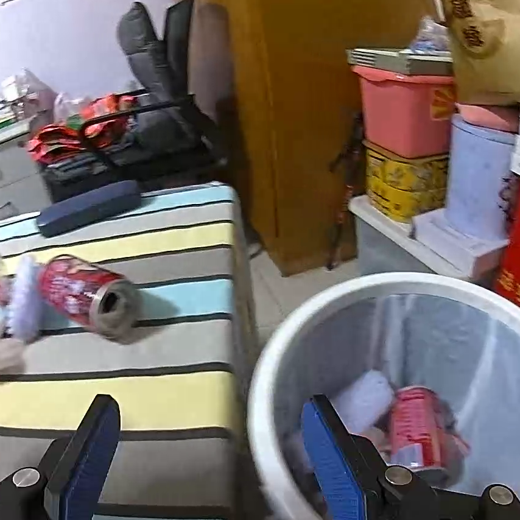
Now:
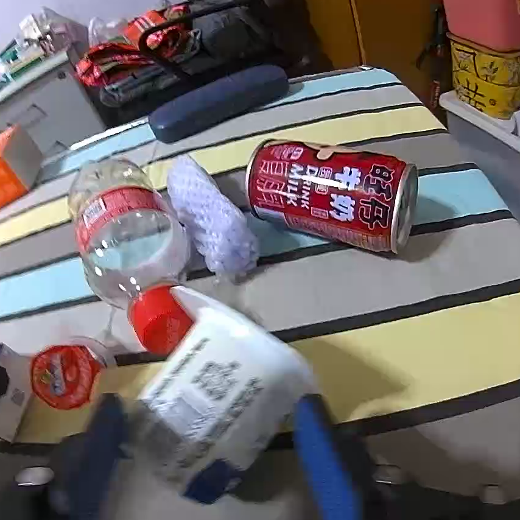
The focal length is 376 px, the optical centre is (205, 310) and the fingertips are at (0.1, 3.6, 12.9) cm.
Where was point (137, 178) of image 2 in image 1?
out of view
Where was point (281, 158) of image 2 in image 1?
[54, 270]
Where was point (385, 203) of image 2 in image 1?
[88, 305]
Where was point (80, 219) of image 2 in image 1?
out of view
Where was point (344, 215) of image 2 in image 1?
[72, 310]
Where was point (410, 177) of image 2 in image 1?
[117, 290]
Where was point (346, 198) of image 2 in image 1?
[73, 299]
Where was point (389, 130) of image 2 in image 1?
[182, 244]
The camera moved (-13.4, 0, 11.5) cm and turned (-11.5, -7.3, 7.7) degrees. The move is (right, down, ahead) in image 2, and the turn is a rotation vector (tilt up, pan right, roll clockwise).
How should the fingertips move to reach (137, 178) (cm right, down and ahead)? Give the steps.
Same point in image 1: out of view, so can't triangulate
Depth by eye ≈ 21.7 cm
Right of the camera ≈ -4.1 cm
Down from the camera ≈ -8.1 cm
From the fingertips = (right, down, depth) - fingertips = (-4.1, -8.1, 21.7) - (0.1, 3.6, 12.9) = (-4.2, -11.7, 8.8) cm
Between the fingers? no
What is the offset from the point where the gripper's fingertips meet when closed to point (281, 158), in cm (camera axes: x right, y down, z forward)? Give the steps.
Same point in image 1: (54, 270)
Lens distortion: too large to triangulate
Depth by eye ≈ 18.1 cm
Right of the camera ≈ 3.9 cm
Down from the camera ≈ -7.9 cm
From the fingertips = (right, down, depth) - fingertips = (3.9, -7.9, 18.1) - (0.1, 3.6, 12.9) = (3.8, -11.5, 5.2) cm
Between the fingers? no
